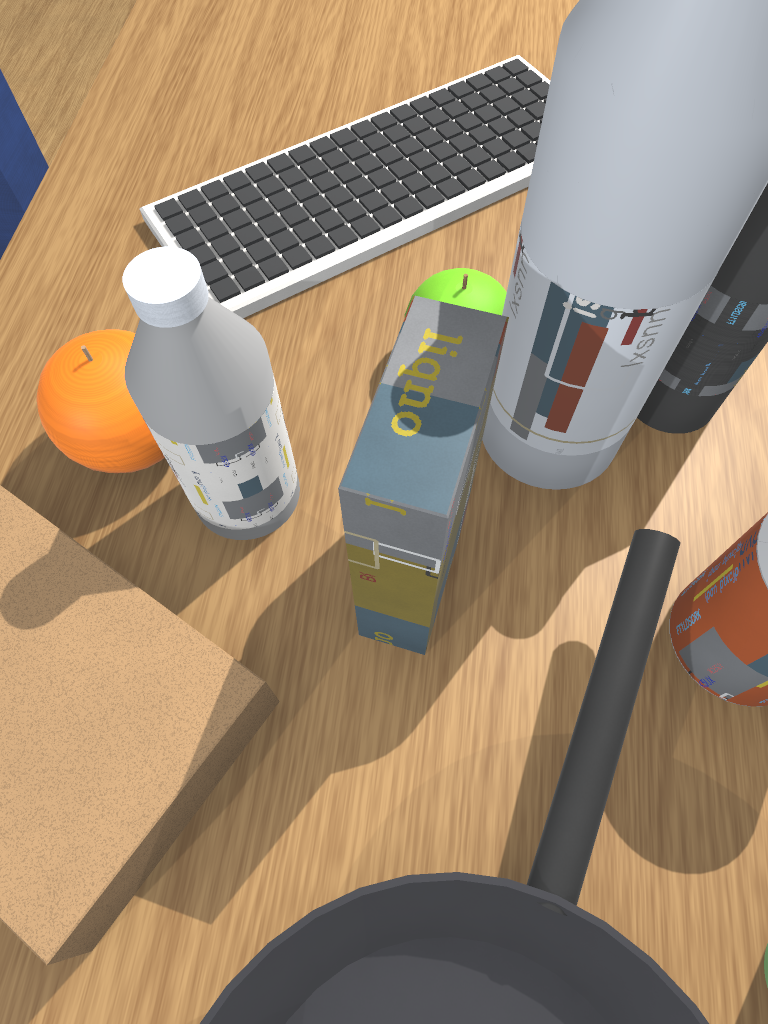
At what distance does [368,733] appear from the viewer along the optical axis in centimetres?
35.8

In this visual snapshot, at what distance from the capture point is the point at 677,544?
327 millimetres

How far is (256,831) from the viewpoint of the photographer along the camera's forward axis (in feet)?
1.107

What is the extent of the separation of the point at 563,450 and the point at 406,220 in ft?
0.775

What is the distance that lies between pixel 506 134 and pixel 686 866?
0.520m

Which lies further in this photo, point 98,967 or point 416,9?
point 416,9

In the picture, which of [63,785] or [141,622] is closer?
[63,785]

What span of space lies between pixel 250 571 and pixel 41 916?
0.614 feet

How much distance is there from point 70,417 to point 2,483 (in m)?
0.096

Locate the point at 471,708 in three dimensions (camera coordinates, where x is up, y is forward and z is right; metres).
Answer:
(-0.104, 0.363, 0.046)

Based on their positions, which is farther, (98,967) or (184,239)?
(184,239)

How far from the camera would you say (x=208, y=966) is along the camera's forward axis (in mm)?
313

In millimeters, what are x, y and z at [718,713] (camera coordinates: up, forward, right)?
(-106, 361, 176)

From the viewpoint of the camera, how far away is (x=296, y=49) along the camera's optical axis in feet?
2.066

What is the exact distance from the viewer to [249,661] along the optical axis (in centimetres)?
37.5

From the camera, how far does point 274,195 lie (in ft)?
1.697

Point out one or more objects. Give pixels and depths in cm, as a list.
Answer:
- box [417, 468]: 23.2 cm
- keyboard [358, 188]: 52.0 cm

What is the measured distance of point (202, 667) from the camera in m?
0.326
